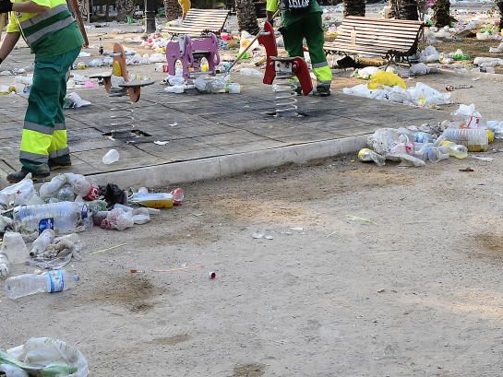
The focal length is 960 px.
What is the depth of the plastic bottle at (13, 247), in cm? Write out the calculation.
Edge pixels: (14, 231), (14, 263)
Physical size ≈ 18.7 cm
Apparent size = 263 − 231 = 32 px
Depth = focal length × physical size / apparent size = 960 × 18.7 / 32 = 561.0 cm
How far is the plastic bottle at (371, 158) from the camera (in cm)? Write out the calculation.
Edge pixels: (357, 153), (385, 159)
Physical size ≈ 24.1 cm
Apparent size = √((385 − 357)² + (159 − 153)²) = 29 px
Depth = focal length × physical size / apparent size = 960 × 24.1 / 29 = 797.8 cm
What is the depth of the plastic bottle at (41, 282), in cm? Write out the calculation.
Edge pixels: (5, 288), (78, 277)
Physical size ≈ 38.3 cm
Apparent size = √((78 − 5)² + (288 − 277)²) = 74 px
Depth = focal length × physical size / apparent size = 960 × 38.3 / 74 = 496.9 cm
